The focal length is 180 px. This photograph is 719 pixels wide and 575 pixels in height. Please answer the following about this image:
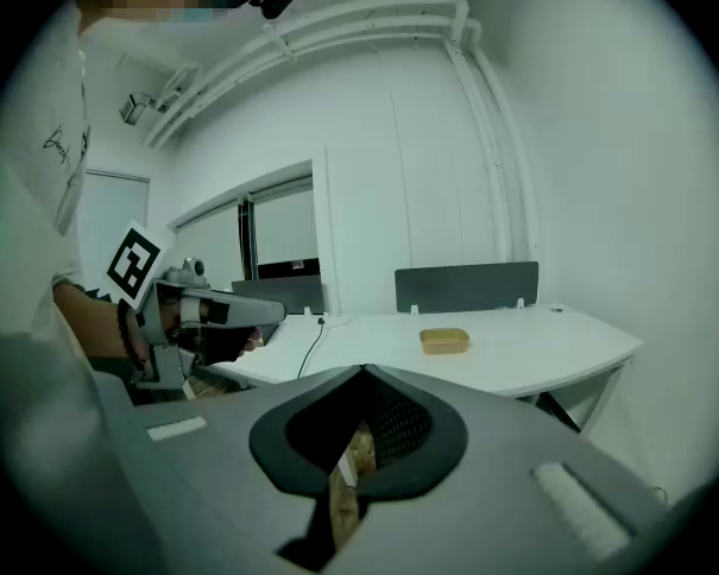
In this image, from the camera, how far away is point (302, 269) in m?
1.340

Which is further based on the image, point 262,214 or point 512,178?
point 262,214

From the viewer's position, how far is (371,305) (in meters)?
1.079

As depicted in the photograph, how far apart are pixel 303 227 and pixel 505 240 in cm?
132.1

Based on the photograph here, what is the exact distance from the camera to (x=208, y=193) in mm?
1271

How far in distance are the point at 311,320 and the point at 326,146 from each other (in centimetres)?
111.6

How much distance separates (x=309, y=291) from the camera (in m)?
1.051

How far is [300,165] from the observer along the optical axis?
1.059m

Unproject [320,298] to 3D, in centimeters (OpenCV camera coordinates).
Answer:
(-23.2, 6.8, 104.8)

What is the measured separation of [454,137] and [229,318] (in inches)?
53.20

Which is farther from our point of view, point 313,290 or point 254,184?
point 254,184

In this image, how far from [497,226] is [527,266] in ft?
0.871

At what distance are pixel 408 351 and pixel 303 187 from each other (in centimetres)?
133.4

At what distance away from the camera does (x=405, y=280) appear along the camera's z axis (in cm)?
90.3

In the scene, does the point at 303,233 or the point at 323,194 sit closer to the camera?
the point at 323,194

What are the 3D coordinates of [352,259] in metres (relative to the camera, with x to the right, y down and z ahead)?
(-0.043, -0.167, 1.063)

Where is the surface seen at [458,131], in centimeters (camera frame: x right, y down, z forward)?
(60.9, -96.1, 79.7)

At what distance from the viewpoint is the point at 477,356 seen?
48.7cm

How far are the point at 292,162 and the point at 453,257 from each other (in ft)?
3.995

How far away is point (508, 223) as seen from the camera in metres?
0.752

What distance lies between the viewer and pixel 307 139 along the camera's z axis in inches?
39.59
